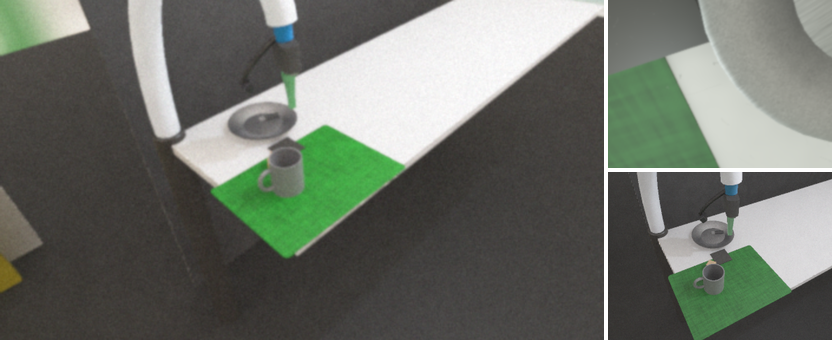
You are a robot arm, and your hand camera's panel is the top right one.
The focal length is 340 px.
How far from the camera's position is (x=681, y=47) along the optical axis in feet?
0.589

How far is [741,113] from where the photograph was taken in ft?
0.685

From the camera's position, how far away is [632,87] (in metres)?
0.196

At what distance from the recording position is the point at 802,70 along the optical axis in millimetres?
183

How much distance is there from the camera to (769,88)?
18.2 centimetres

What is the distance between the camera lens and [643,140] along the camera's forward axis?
0.217m

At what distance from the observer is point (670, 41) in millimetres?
178
